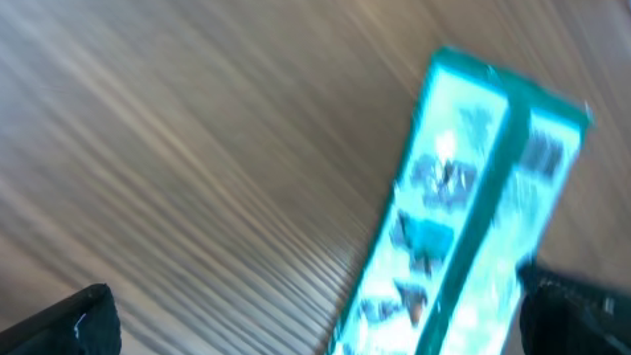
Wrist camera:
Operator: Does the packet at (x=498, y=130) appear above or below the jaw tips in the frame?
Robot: above
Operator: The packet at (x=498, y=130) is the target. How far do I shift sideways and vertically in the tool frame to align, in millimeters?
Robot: right 128, then down 52
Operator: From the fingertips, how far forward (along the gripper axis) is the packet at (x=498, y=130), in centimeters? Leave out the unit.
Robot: 22.6
